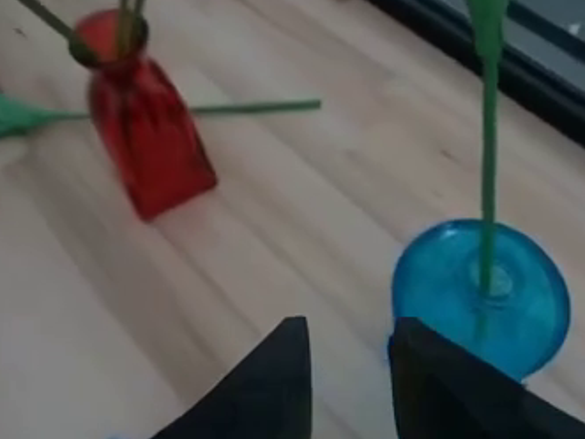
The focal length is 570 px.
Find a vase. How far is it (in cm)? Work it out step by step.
Location: (140, 112)
Opposite edges: (92, 17), (183, 203)
Apparent size = √((183 − 92)² + (203 − 17)²) = 207 px
Physical size ≈ 11.3 cm
Depth = focal length × physical size / apparent size = 570 × 11.3 / 207 = 31.1 cm
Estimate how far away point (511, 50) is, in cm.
37.0
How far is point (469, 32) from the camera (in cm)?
38.1
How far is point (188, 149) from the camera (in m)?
0.317
